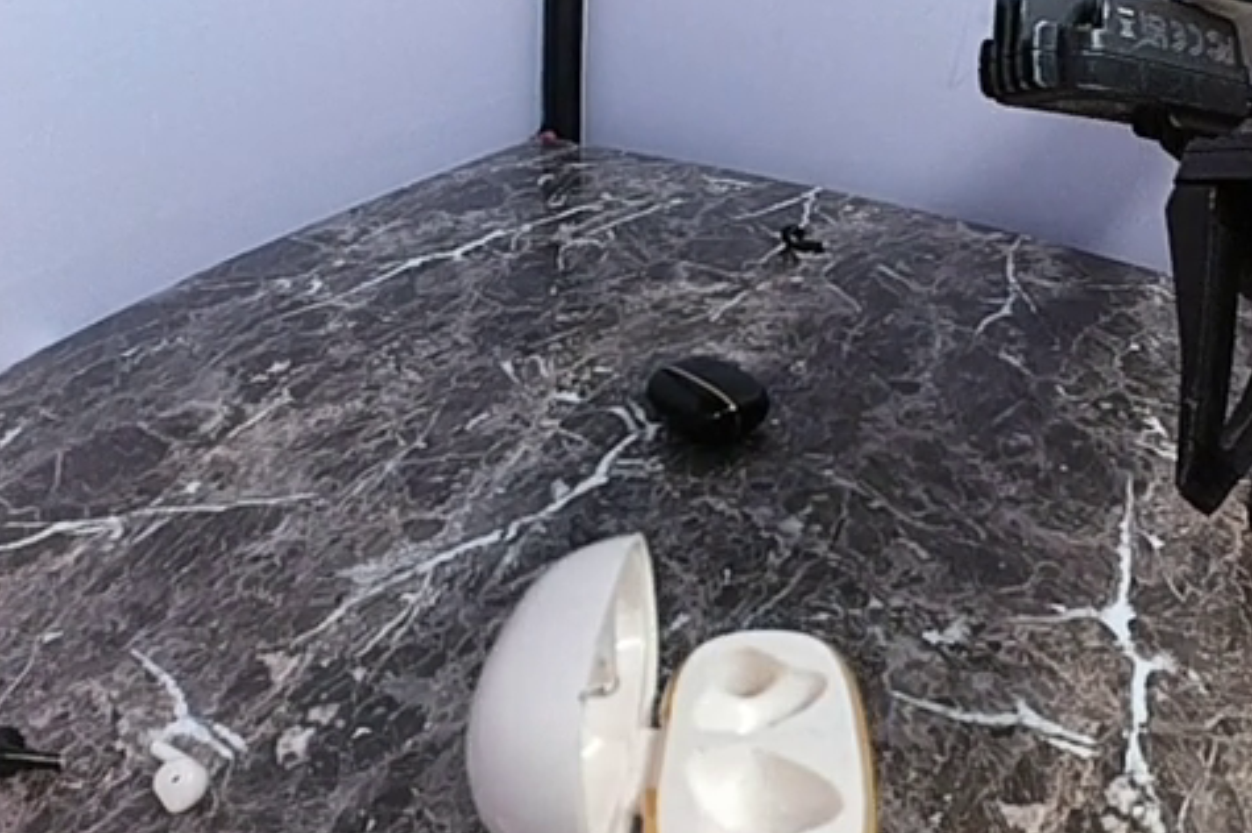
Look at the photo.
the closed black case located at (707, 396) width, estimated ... 5.4 cm
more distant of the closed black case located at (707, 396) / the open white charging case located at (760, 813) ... the closed black case
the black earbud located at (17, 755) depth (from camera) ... 20.8 cm
